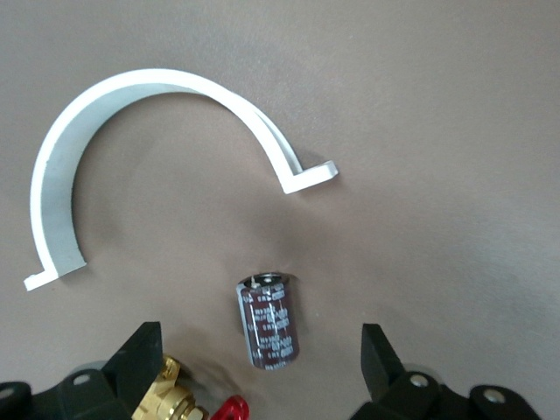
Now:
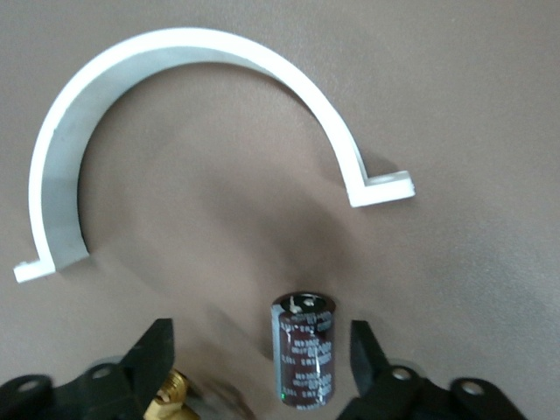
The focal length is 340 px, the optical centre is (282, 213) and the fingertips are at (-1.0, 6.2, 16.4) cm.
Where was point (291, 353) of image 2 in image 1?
[254, 321]
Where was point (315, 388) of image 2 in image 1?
[278, 349]
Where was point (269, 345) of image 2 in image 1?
[240, 320]
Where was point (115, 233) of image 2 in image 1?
[106, 242]
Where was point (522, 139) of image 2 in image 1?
[422, 124]
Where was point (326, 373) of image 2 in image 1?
[286, 335]
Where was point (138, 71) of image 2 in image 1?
[110, 107]
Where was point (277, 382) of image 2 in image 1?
[248, 350]
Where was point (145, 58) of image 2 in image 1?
[113, 96]
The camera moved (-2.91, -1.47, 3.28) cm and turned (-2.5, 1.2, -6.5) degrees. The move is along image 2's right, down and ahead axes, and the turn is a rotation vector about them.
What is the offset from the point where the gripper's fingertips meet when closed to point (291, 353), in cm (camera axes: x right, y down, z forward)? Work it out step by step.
Match in image 1: (254, 321)
Lens distortion: small
With the camera's turn undone = (254, 321) rotated by (2.5, -1.2, 6.5) degrees = (236, 301)
Disparity in x = 236 − 291 = -55 px
Pixels from centre = 236 − 282 = -46 px
Depth = (focal length × move right − pixels from centre × move ahead) / disparity = (340 × (-2.91) − (-46) × 3.28) / (-55) = (-989.4 − (-150.88)) / (-55) = -838.52 / (-55) = 15.2 cm
Right of the camera = (x − centre x) × depth / focal length = (291 − 282) × 15.2 / 340 = 0.4 cm
Down from the camera = (y − centre y) × depth / focal length = (353 − 213) × 15.2 / 340 = 6.3 cm
From the fingertips = (right, down, depth) − fingertips = (0.4, 6.3, 15.2) − (-1.0, 6.2, 16.4) = (1.4, 0.1, -1.2) cm
Between the fingers? yes
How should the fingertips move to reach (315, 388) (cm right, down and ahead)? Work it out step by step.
Match in image 1: (278, 349)
Lens distortion: small
With the camera's turn undone = (278, 349) rotated by (2.5, -1.2, 6.5) degrees = (257, 331)
Disparity in x = 257 − 315 = -58 px
Pixels from centre = 257 − 282 = -25 px
Depth = (focal length × move right − pixels from centre × move ahead) / disparity = (340 × (-2.91) − (-25) × 3.28) / (-58) = (-989.4 − (-82)) / (-58) = -907.4 / (-58) = 15.6 cm
Right of the camera = (x − centre x) × depth / focal length = (315 − 282) × 15.6 / 340 = 1.5 cm
Down from the camera = (y − centre y) × depth / focal length = (388 − 213) × 15.6 / 340 = 8.0 cm
From the fingertips = (right, down, depth) − fingertips = (1.5, 8.0, 15.6) − (-1.0, 6.2, 16.4) = (2.5, 1.8, -0.8) cm
Between the fingers? no
